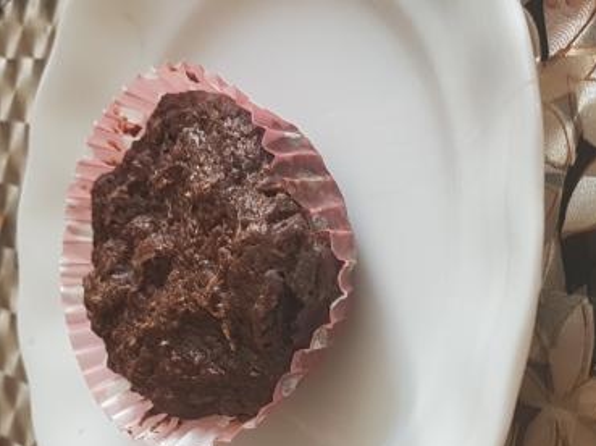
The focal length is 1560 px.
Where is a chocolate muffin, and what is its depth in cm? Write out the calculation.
Location: (204, 262)
Opposite edges: (188, 94), (220, 414)
Apparent span = sqrt((220 - 188)^2 + (414 - 94)^2) = 322 px
Actual span ≈ 6.0 cm
Distance from the camera = focal length * actual span / apparent span = 1560 * 6.0 / 322 = 29.1 cm
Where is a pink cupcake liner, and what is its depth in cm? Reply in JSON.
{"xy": [79, 251], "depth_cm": 33.0}
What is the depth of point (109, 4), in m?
0.34
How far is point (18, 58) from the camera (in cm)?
38.4
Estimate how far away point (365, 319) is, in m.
0.29
